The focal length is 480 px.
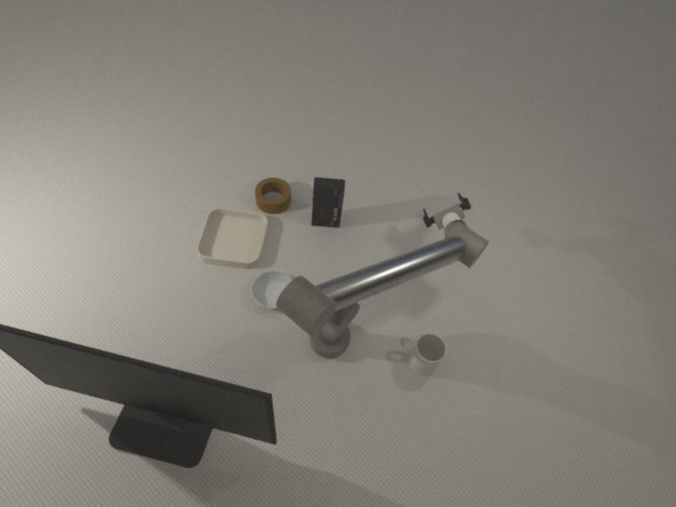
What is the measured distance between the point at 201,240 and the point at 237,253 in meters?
0.112

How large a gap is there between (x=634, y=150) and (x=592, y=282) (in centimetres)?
69.3

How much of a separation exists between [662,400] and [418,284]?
27.73 inches

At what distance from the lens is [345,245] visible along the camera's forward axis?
1.457 m

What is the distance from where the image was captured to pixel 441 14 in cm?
224.7

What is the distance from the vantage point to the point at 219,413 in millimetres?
932

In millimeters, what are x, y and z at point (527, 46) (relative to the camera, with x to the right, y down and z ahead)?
(858, -935, 2153)

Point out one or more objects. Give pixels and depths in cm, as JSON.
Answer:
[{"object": "monitor", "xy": [148, 395], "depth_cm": 94.6}, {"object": "bowl", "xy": [269, 287], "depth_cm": 134.9}, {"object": "tray", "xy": [232, 238], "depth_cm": 143.4}]

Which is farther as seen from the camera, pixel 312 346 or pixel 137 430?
pixel 312 346

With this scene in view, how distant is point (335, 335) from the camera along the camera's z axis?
1181 mm

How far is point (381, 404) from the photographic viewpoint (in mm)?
1194

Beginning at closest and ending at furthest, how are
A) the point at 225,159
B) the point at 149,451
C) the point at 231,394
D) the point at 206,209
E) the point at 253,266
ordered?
1. the point at 231,394
2. the point at 149,451
3. the point at 253,266
4. the point at 206,209
5. the point at 225,159

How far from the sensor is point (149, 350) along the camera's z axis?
122.3cm

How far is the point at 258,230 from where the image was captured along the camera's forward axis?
57.45 inches

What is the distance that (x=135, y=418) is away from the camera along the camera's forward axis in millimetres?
1118

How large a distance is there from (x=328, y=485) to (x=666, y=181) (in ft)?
5.217

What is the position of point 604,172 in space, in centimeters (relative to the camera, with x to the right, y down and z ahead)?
(96.9, -29.3, 173.1)

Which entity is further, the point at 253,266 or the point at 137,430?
the point at 253,266
